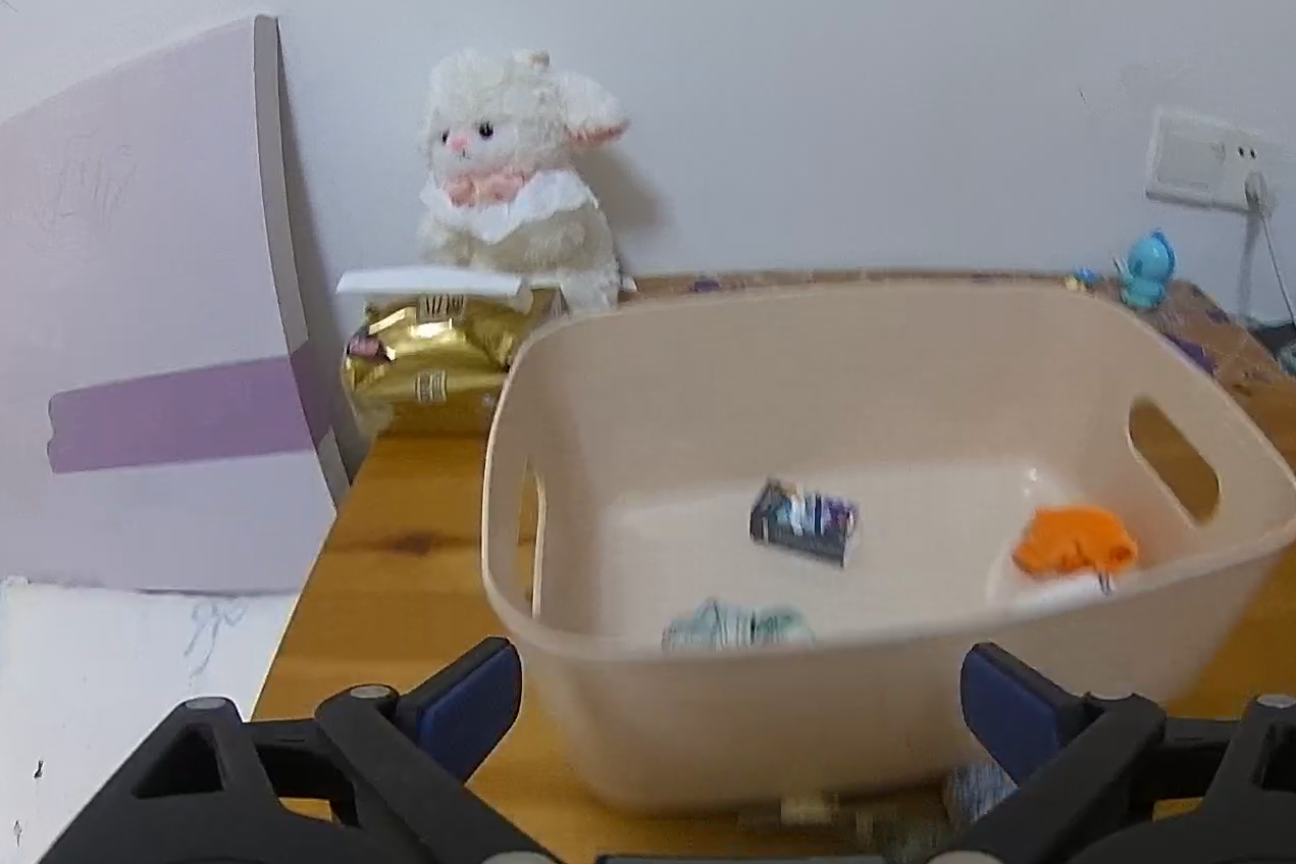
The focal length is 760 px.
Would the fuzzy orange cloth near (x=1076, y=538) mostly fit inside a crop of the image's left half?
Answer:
no
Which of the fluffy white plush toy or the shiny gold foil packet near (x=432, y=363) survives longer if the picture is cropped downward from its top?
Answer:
the shiny gold foil packet
